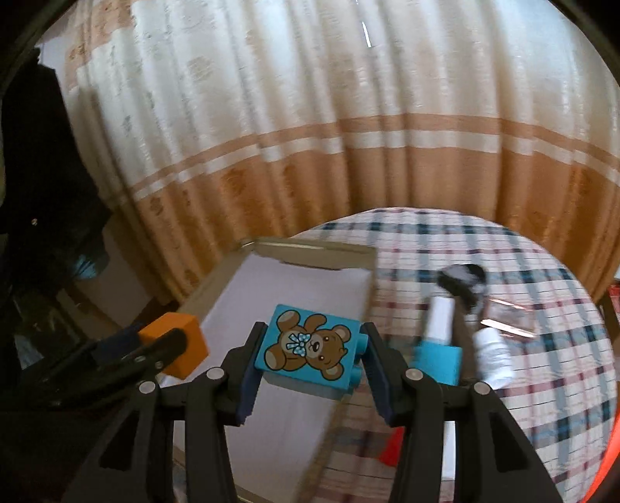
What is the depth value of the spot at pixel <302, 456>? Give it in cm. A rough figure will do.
15 centimeters
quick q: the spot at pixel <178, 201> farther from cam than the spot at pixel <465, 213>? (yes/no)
yes
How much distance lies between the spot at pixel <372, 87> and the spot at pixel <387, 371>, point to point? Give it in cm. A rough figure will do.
46 centimeters
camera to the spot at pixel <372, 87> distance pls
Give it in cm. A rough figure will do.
34 centimeters
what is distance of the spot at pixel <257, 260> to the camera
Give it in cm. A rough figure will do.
35 centimeters
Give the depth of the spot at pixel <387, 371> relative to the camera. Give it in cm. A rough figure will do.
8 centimeters
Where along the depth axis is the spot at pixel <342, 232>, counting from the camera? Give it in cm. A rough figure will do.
40 centimeters
